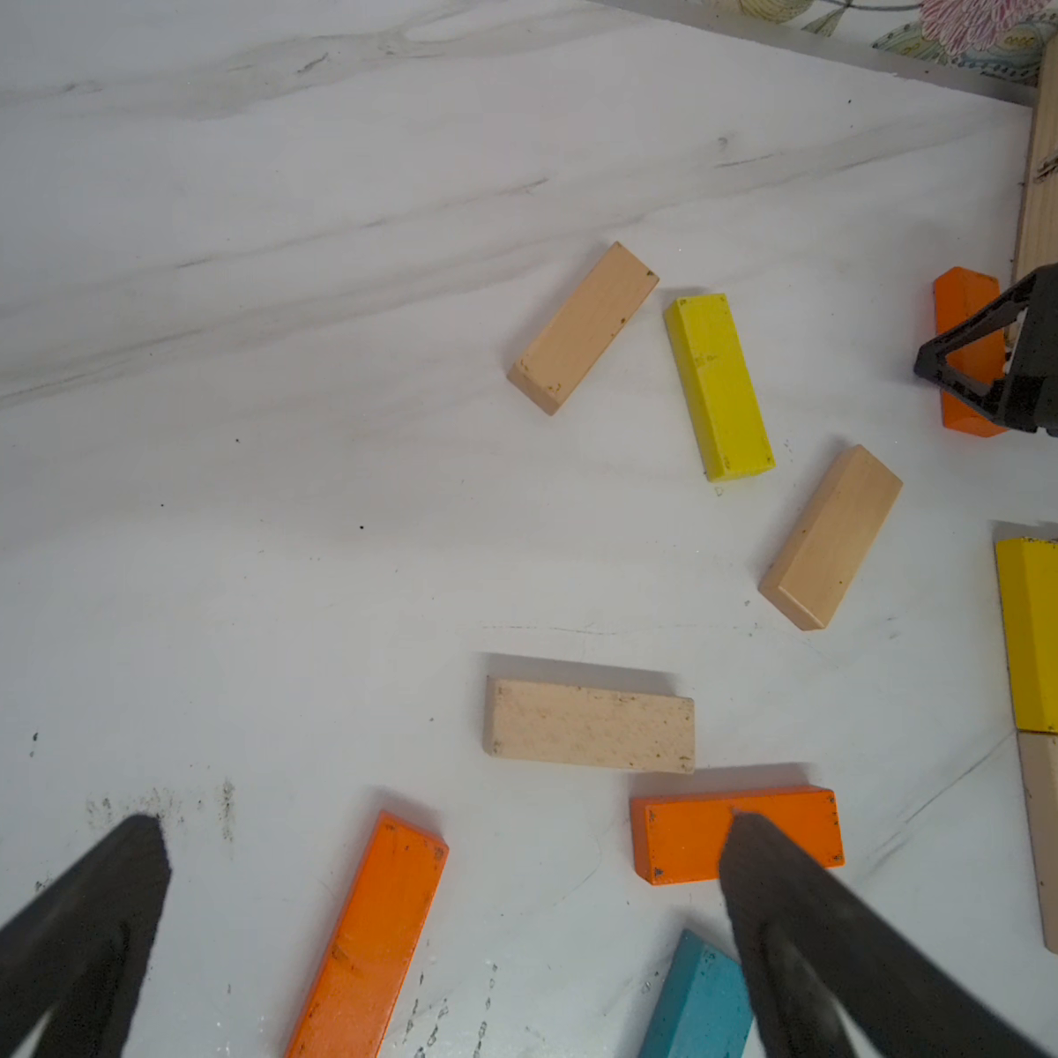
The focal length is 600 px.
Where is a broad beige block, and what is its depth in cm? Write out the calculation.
Position in the image: (546, 721)
Opposite edges: (486, 716), (693, 737)
Apparent span = √((693 − 486)² + (737 − 716)²) = 208 px
Physical span ≈ 8.9 cm
Distance from the camera = focal length × physical span ÷ apparent span = 600 × 8.9 ÷ 208 = 25.7 cm
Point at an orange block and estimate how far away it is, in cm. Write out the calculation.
Position in the image: (363, 972)
Opposite edges: (334, 933), (410, 963)
Apparent span = √((410 − 334)² + (963 − 933)²) = 82 px
Physical span ≈ 2.9 cm
Distance from the camera = focal length × physical span ÷ apparent span = 600 × 2.9 ÷ 82 = 21.2 cm
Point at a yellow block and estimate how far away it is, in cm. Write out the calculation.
Position in the image: (728, 424)
Opposite edges: (694, 297), (742, 476)
Apparent span = √((742 − 694)² + (476 − 297)²) = 185 px
Physical span ≈ 8.9 cm
Distance from the camera = focal length × physical span ÷ apparent span = 600 × 8.9 ÷ 185 = 28.9 cm
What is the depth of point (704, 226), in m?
0.33
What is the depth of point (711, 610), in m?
0.28
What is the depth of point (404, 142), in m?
0.31
